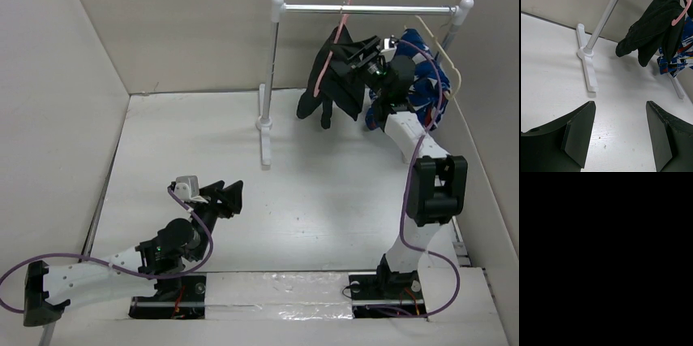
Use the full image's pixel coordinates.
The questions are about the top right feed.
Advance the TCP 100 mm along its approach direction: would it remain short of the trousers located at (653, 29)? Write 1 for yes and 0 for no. 1
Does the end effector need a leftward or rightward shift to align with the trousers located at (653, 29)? right
